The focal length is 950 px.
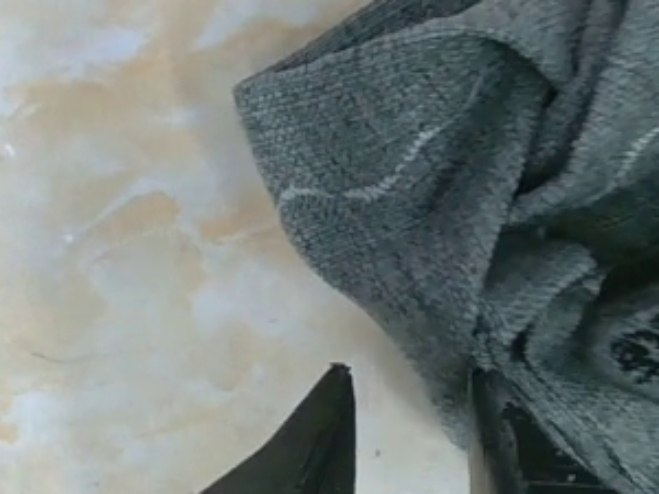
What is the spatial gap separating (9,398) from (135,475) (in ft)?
0.084

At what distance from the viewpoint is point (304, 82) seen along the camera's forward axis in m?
0.154

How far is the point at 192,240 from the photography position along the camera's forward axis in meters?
0.168

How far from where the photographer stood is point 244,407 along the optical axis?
0.569 feet

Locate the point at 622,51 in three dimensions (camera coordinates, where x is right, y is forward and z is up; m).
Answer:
(0.044, 0.140, 0.029)

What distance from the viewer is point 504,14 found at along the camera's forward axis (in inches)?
5.78

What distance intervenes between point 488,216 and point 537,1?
3.5 centimetres

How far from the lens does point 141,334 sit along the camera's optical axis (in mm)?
170

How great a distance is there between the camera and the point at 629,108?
141mm

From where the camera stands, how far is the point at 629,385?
0.141 meters

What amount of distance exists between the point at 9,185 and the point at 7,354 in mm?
29

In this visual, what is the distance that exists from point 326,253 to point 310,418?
0.131ft

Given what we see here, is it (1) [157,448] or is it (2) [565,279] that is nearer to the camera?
(2) [565,279]

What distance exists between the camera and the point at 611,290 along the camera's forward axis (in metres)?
0.143

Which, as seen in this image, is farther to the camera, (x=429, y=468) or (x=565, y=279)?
(x=429, y=468)

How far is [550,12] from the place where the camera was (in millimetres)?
146

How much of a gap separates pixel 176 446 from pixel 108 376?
18 mm

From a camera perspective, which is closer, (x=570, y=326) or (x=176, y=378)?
(x=570, y=326)

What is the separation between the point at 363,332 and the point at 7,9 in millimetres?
81

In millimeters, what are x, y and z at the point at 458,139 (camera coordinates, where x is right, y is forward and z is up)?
(20, 148, 17)

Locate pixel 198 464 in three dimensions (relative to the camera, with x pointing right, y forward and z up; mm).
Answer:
(-23, 174, -40)
